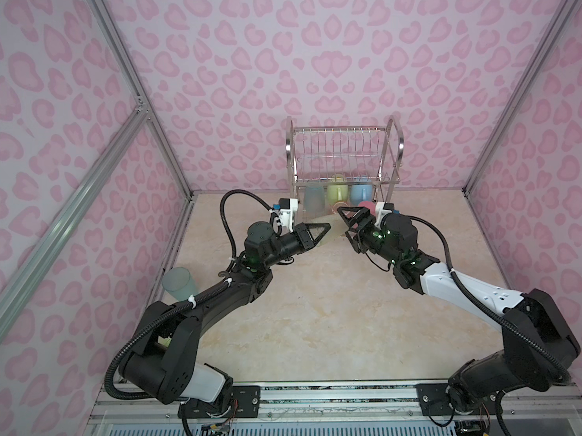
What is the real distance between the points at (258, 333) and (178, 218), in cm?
62.0
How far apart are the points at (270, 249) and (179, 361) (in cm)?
28.6
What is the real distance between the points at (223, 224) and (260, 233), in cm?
11.5
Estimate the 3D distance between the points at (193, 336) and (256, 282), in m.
0.20
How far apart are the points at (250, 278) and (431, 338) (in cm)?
57.1
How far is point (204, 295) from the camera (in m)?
0.53
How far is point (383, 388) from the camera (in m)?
0.78
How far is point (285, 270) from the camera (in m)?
1.00
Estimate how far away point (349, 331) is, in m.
0.86
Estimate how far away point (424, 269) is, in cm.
62.0
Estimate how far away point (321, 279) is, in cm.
97.2
